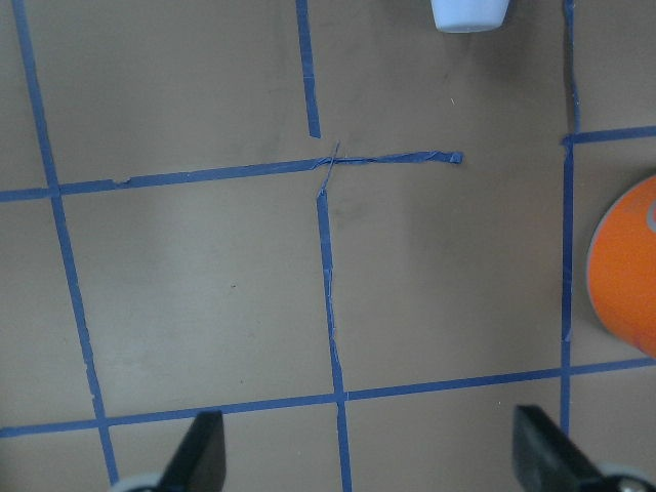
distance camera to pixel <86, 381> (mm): 465
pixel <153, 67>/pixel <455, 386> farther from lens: pixel <455, 386>
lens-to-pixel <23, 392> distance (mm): 464
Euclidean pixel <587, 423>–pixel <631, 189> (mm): 246
